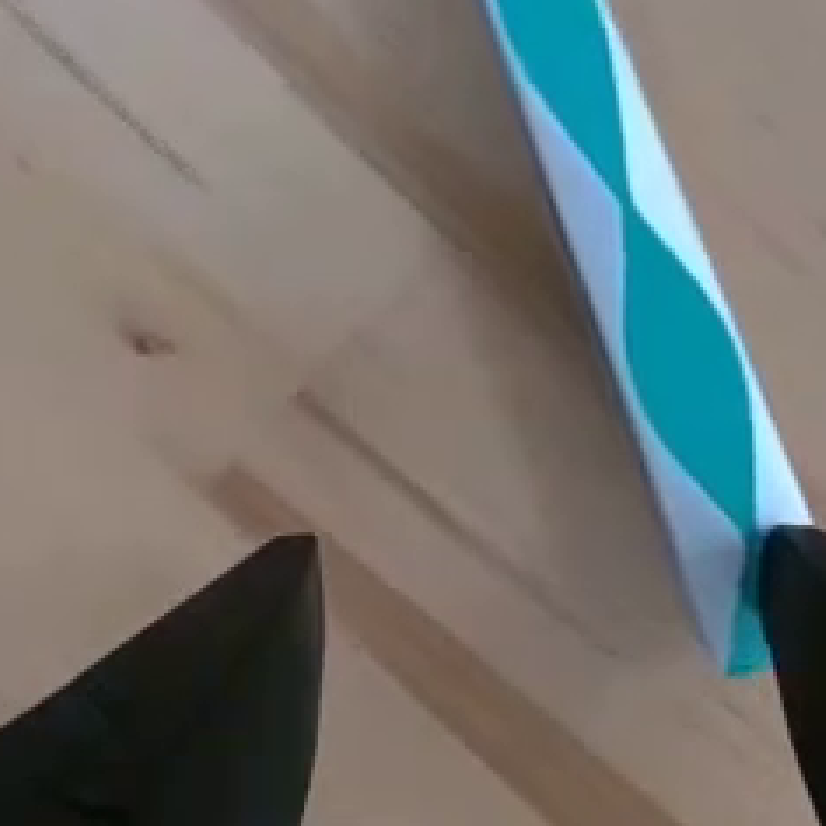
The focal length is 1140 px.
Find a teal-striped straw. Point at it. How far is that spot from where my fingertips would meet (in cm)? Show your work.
Where the fingertips would meet: pixel (551, 572), depth ≈ 10.9 cm
Teal-striped straw: pixel (600, 169), depth ≈ 10.4 cm
Forward = object depth − fingertip depth = 10.4 − 10.9 = -0.5 cm
Right of the fingertips ≈ 0.4 cm
Down from the fingertips ≈ -3.8 cm
Straight-line distance = √(forward² + right² + down²) = √((-0.5)² + 0.4² + (-3.8)²) = 3.9 cm
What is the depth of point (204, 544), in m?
0.14
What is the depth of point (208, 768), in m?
0.07
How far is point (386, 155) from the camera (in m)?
0.12
